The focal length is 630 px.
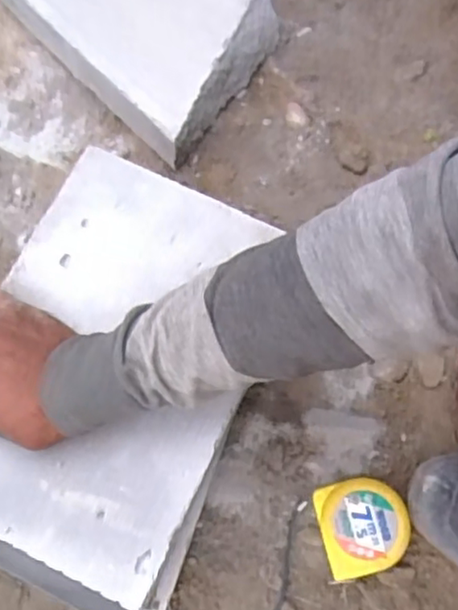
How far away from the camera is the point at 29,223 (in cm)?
64.8

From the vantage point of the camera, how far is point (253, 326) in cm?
33.6

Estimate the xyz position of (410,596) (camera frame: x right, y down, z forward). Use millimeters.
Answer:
(155, 249, 537)

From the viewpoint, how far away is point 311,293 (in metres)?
0.318

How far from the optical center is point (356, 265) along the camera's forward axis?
0.304m

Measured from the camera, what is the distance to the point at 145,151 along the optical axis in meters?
0.675

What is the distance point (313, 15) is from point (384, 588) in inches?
24.59

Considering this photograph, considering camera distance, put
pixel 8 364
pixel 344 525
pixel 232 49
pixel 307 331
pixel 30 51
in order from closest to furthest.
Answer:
pixel 307 331, pixel 8 364, pixel 344 525, pixel 232 49, pixel 30 51

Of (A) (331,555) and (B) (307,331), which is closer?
(B) (307,331)

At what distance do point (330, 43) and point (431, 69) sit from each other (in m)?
0.123

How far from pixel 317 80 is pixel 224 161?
0.518 ft

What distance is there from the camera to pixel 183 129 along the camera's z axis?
2.001ft

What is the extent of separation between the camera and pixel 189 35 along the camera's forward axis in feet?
2.066

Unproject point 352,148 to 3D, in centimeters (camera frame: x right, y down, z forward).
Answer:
(13.5, -17.1, 67.3)

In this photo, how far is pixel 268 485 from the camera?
0.560m

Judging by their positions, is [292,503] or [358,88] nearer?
[292,503]

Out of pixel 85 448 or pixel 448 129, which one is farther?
pixel 448 129

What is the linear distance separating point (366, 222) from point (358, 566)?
336 millimetres

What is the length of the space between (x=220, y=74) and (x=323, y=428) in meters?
0.371

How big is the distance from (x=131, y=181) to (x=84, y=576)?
0.290 meters

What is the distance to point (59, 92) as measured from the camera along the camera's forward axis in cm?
69.4

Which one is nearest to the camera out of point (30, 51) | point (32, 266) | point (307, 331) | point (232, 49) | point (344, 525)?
point (307, 331)

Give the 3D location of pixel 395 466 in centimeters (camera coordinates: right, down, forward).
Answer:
(15.1, 14.6, 56.7)
